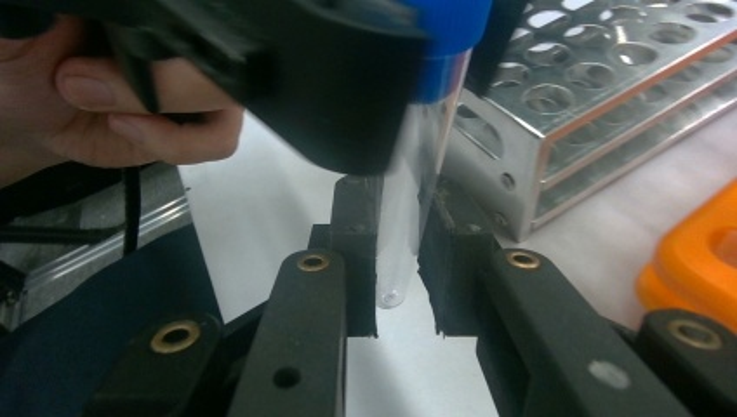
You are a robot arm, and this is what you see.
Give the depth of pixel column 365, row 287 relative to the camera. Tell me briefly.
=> The camera sees pixel column 365, row 287 at a depth of 8.0 cm.
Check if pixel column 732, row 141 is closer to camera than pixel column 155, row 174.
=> yes
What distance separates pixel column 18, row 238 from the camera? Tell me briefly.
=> In this image, the depth of pixel column 18, row 238 is roughly 111.5 cm.
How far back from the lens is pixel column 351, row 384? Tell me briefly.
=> Relative to the camera, pixel column 351, row 384 sits at a depth of 16.9 cm.
